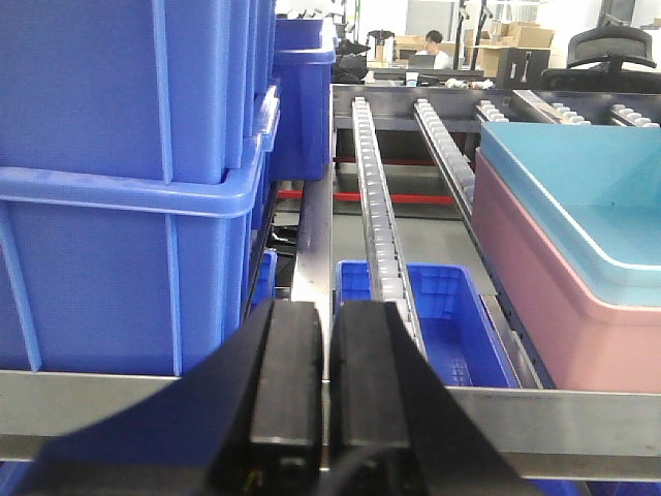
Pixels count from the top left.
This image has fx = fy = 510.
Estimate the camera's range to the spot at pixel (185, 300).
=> roughly 13.6 inches
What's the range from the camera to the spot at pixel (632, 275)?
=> roughly 13.1 inches
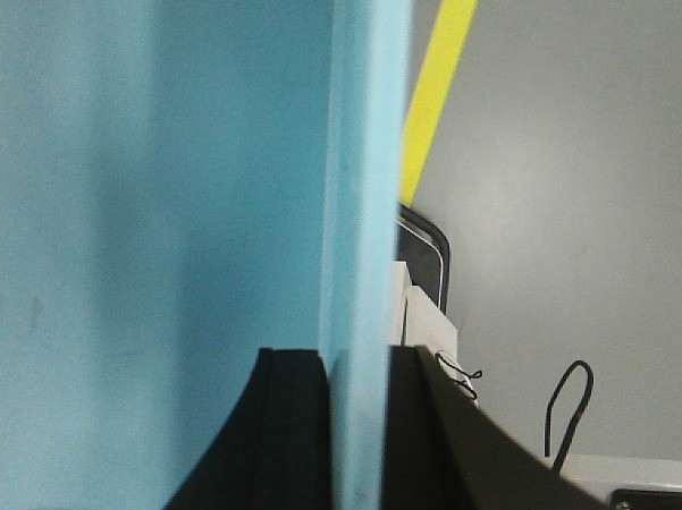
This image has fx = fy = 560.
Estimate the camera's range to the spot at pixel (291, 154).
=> roughly 8.1 inches
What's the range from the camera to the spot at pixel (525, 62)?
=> roughly 40.2 inches
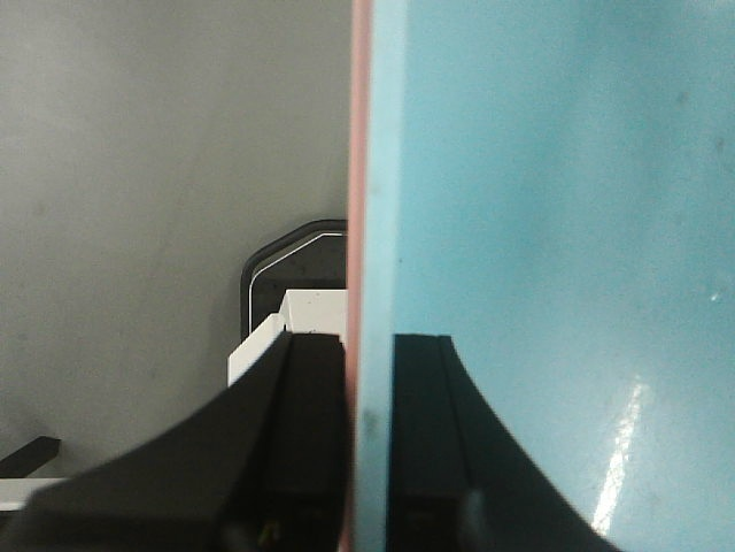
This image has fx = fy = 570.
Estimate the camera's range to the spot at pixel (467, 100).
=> roughly 6.6 inches
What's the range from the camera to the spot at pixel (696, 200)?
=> roughly 7.3 inches
